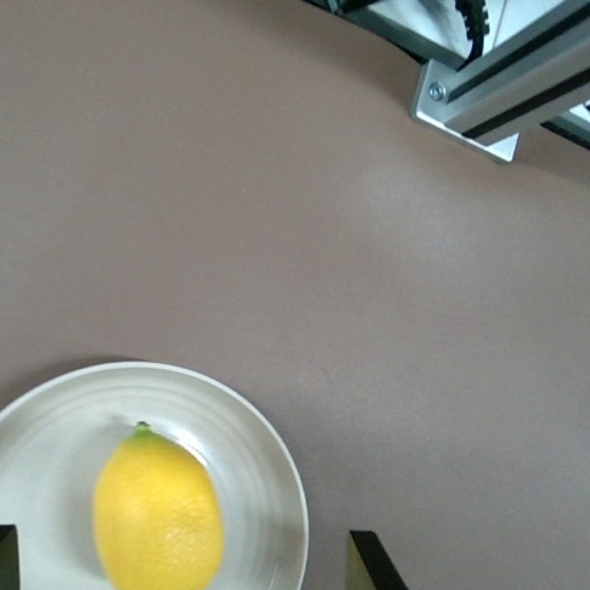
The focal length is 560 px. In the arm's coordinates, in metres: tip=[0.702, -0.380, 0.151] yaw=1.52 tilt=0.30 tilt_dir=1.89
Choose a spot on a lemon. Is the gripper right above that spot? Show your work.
Lemon: pixel (158, 527)
Going straight down, the gripper lands at: (138, 486)
Error right in the picture ≈ 0.008 m
Error up in the picture ≈ -0.018 m
Picture right, in the arm's axes = (cos(yaw), sin(yaw)) = (cos(1.52), sin(1.52)) = (0.051, 0.999)
Picture up, in the arm's axes = (-sin(yaw), cos(yaw)) = (-0.999, 0.051)
Move = error right × picture right + error up × picture up = 0.008 × (0.051, 0.999) + (-0.018) × (-0.999, 0.051) = (0.018, 0.007) m
Goal = tip + move = (0.702, -0.380) + (0.018, 0.007) = (0.720, -0.373) m
Distance to move = √(0.018² + 0.007²) = 0.019 m
Lined up (within 0.02 m)? 0.019 < 0.02, so yes
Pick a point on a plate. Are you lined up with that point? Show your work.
Plate: pixel (27, 473)
Going straight down, the gripper lands at: (138, 486)
Error right in the picture ≈ -0.051 m
Error up in the picture ≈ 0.001 m
Picture right, in the arm's axes = (cos(yaw), sin(yaw)) = (cos(1.52), sin(1.52)) = (0.051, 0.999)
Picture up, in the arm's axes = (-sin(yaw), cos(yaw)) = (-0.999, 0.051)
Move = error right × picture right + error up × picture up = -0.051 × (0.051, 0.999) + 0.001 × (-0.999, 0.051) = (-0.004, -0.051) m
Goal = tip + move = (0.702, -0.380) + (-0.004, -0.051) = (0.698, -0.431) m
Distance to move = √((-0.004)² + (-0.051)²) = 0.051 m
Lined up (within 0.02 m)? 0.051 ≥ 0.02, so no
